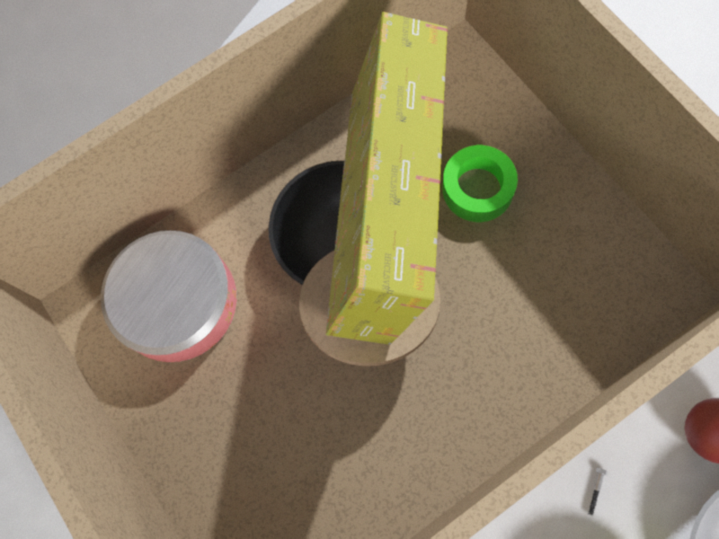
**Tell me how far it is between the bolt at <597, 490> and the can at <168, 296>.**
about 29.8 cm

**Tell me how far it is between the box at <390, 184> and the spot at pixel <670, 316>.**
about 22.9 cm

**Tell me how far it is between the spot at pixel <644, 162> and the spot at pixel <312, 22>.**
about 22.9 cm

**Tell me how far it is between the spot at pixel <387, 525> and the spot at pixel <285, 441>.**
about 8.4 cm

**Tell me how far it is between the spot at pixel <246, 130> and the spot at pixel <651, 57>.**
about 26.0 cm

